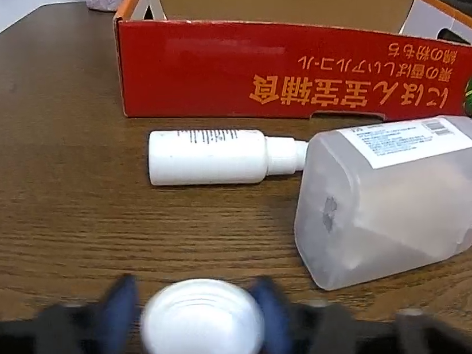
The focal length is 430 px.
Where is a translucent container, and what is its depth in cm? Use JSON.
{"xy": [401, 200], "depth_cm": 14.1}
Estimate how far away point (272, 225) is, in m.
0.21
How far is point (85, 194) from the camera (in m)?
0.23
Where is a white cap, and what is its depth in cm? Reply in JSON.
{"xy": [201, 341], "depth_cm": 12.5}
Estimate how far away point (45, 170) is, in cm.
24.4
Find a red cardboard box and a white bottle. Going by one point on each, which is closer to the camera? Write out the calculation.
Red cardboard box: at (315, 74), depth ≈ 27.3 cm
White bottle: at (217, 157), depth ≈ 21.7 cm
Comparison: 21.7 < 27.3
Closer to the camera: white bottle
